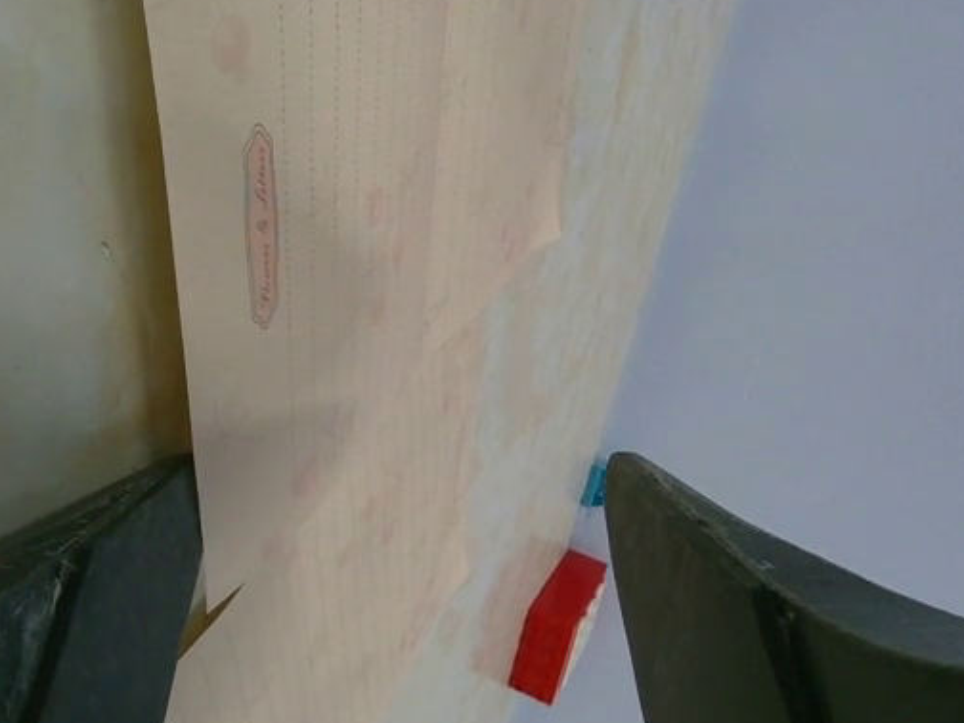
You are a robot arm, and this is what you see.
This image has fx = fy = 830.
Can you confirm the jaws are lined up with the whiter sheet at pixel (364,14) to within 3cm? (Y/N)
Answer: N.
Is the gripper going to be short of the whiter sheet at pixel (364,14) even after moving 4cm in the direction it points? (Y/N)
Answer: Y.
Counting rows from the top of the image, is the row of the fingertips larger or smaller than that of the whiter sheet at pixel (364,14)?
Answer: Larger.
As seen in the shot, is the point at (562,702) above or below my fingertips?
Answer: Below.
